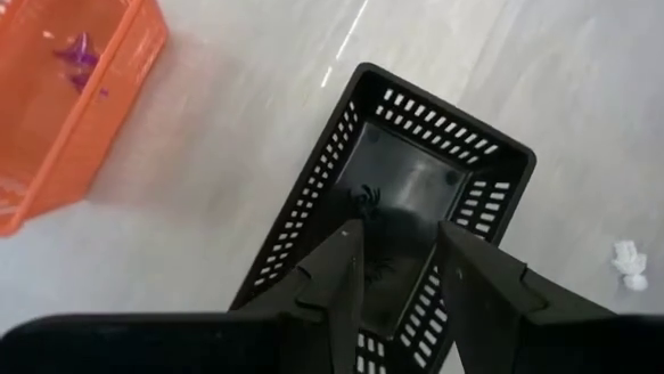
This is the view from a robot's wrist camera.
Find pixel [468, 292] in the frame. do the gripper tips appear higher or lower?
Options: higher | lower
higher

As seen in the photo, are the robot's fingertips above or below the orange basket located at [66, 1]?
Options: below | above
below

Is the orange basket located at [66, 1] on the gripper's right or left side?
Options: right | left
left

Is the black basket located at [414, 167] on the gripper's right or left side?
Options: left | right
right

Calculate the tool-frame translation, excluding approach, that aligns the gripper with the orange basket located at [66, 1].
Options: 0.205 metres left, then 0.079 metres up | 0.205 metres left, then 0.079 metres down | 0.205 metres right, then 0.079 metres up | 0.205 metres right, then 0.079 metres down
0.205 metres left, then 0.079 metres up

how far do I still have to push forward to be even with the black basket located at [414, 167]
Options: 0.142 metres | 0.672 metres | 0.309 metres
0.142 metres

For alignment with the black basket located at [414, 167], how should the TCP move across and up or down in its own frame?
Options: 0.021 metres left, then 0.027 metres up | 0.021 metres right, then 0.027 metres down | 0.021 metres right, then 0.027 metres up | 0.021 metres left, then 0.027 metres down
0.021 metres right, then 0.027 metres down

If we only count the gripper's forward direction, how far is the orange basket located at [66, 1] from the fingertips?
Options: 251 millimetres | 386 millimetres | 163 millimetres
163 millimetres

